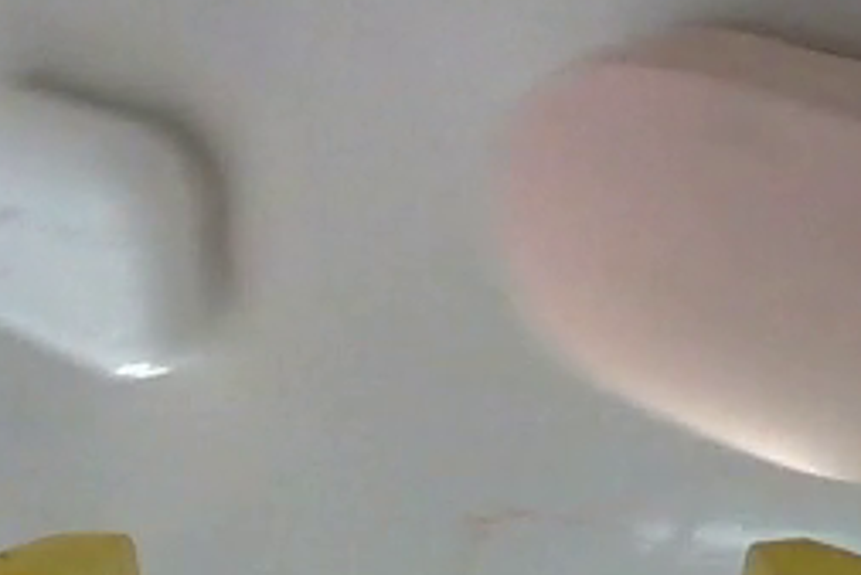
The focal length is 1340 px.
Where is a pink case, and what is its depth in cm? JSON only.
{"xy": [791, 250], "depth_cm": 13.2}
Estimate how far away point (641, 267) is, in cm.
14.4
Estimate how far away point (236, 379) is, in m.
0.231
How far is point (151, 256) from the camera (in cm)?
21.0
